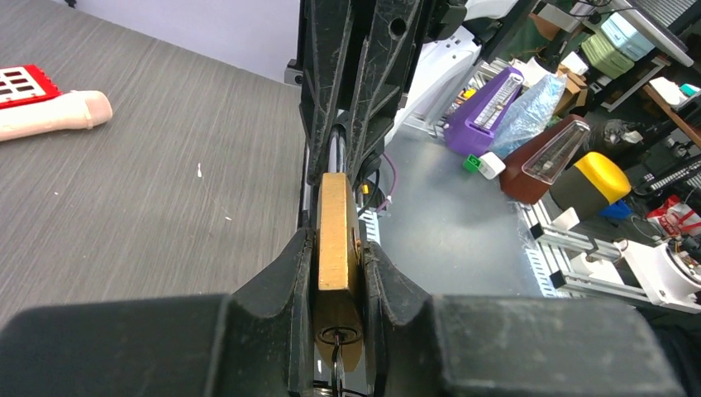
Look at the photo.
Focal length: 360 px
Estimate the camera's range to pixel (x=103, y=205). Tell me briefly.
Pixel (x=103, y=205) appears at a camera distance of 0.428 m.

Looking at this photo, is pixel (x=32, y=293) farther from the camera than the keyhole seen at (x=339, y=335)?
Yes.

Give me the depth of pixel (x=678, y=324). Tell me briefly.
Pixel (x=678, y=324) has a depth from the camera of 0.812 m.

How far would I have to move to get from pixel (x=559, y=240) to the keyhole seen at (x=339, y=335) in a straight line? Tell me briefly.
Taking depth into account, pixel (x=559, y=240) and the keyhole seen at (x=339, y=335) are 0.797 m apart.

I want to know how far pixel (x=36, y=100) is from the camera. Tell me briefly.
The distance between the lens and pixel (x=36, y=100) is 0.440 m.

